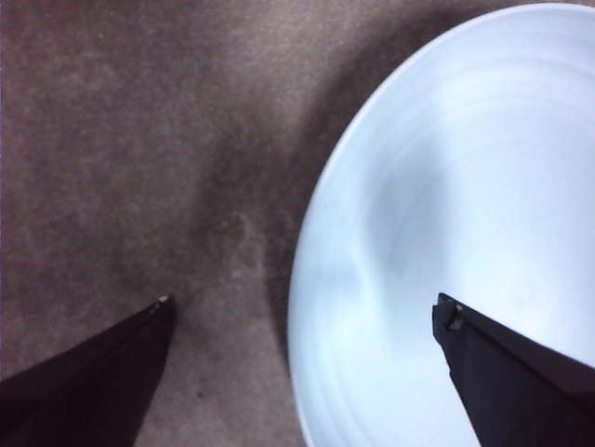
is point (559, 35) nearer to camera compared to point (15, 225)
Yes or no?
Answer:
No
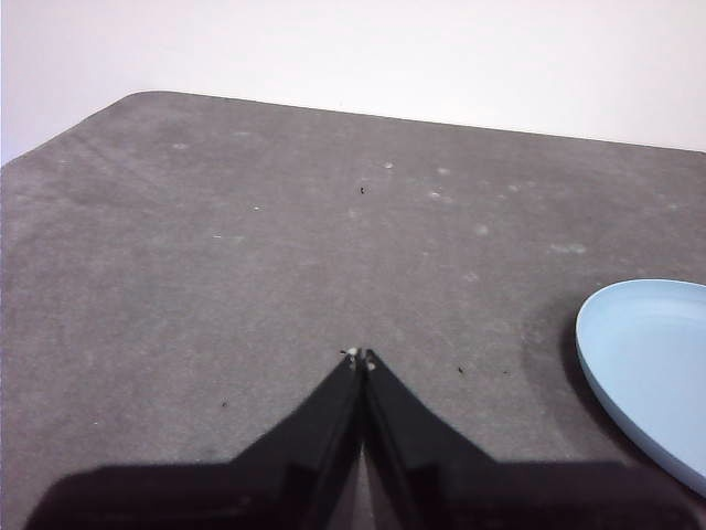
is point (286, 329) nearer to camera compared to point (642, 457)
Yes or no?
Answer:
No
